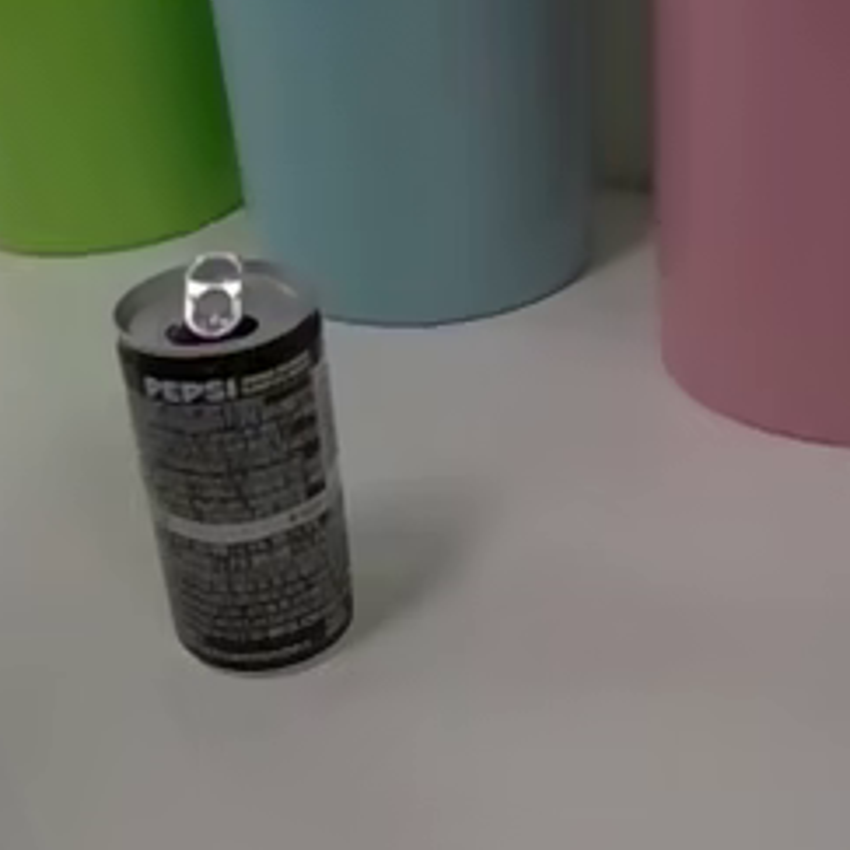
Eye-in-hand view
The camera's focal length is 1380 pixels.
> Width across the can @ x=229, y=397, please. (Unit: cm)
4.8 centimeters
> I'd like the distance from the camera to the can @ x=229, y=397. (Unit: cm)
33.2 centimeters
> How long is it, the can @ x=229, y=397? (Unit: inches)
4.4 inches
